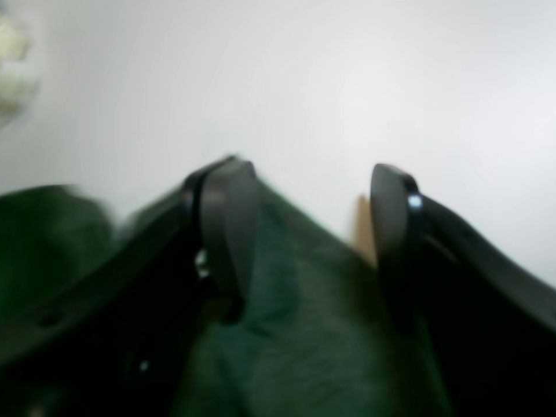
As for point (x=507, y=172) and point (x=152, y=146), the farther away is point (x=152, y=146).
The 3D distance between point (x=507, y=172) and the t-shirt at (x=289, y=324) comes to 9.3 centimeters.
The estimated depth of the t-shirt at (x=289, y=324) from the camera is 11.0 centimeters.
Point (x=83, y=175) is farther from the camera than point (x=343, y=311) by 7.4 centimeters.
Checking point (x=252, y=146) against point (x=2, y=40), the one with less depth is point (x=252, y=146).
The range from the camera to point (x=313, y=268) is 12.2 centimeters.
